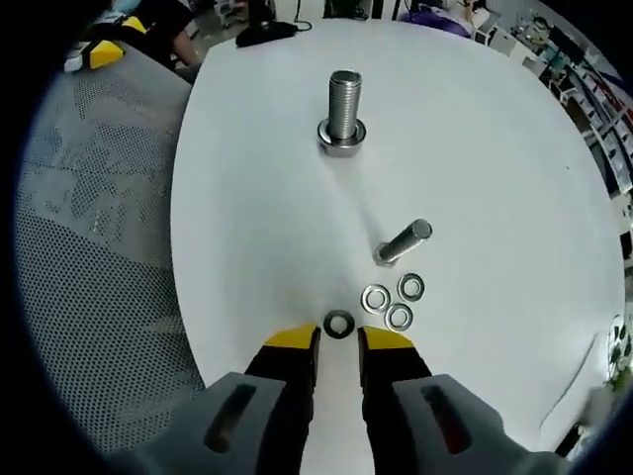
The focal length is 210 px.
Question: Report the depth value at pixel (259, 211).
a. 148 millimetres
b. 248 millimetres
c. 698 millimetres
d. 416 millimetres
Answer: a

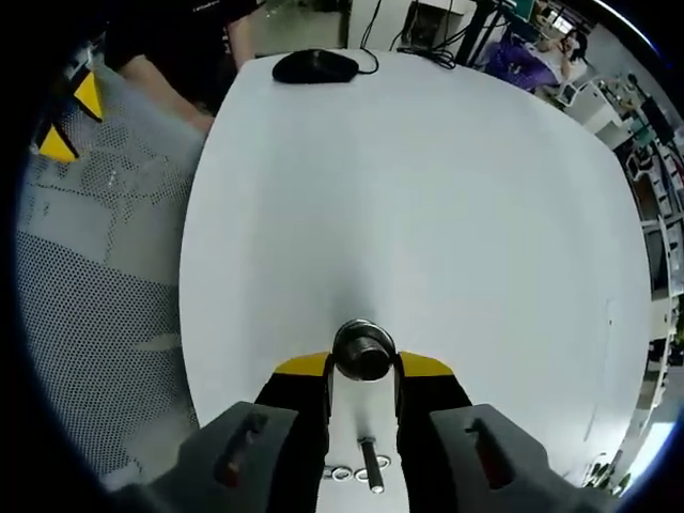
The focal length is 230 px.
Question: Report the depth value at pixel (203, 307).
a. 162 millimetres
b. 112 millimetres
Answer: a

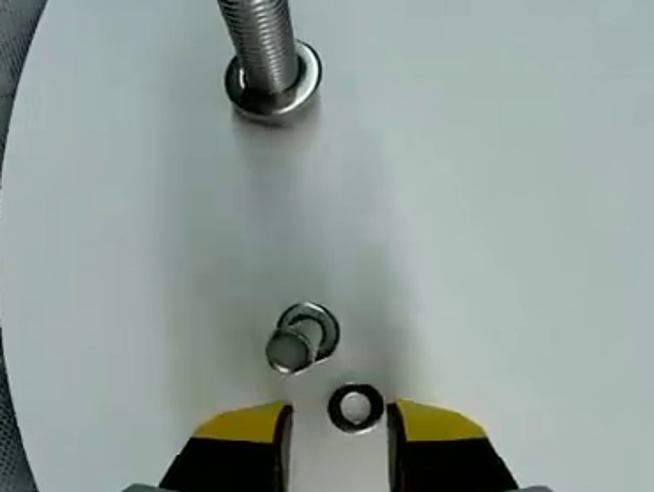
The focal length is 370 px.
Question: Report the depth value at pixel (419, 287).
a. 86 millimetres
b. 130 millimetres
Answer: b

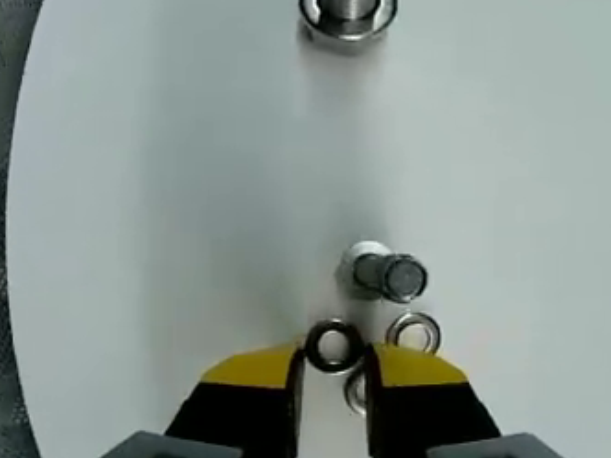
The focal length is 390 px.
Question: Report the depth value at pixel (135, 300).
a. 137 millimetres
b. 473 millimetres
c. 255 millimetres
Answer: a

